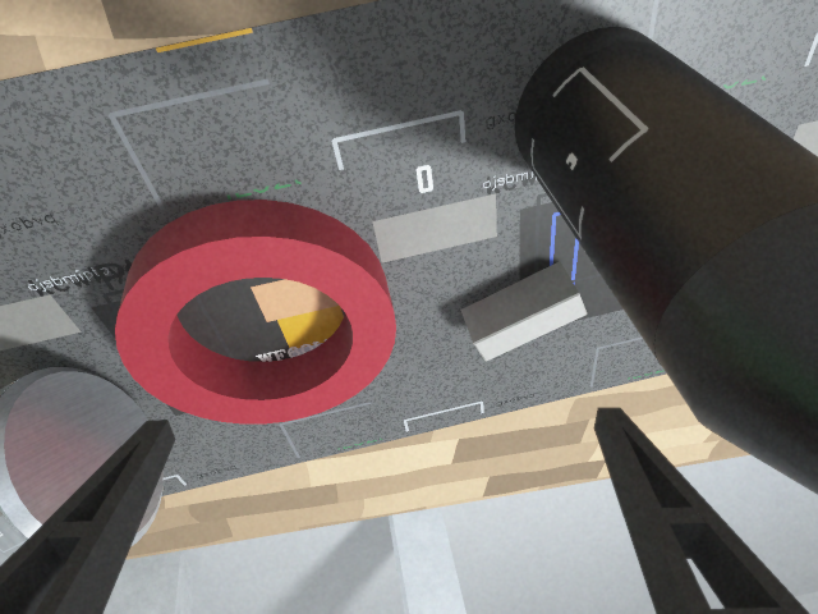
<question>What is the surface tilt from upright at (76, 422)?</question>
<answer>0°.</answer>
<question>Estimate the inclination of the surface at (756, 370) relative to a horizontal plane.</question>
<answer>65°.</answer>
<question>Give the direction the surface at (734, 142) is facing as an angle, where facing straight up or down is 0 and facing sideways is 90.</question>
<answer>90°.</answer>
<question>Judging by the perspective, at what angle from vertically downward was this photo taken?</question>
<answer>45°.</answer>
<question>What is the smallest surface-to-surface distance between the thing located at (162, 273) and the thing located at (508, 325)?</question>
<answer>0.038m.</answer>
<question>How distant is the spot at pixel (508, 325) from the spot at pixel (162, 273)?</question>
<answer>0.149m.</answer>
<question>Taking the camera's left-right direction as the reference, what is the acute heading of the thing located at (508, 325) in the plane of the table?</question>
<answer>27°.</answer>
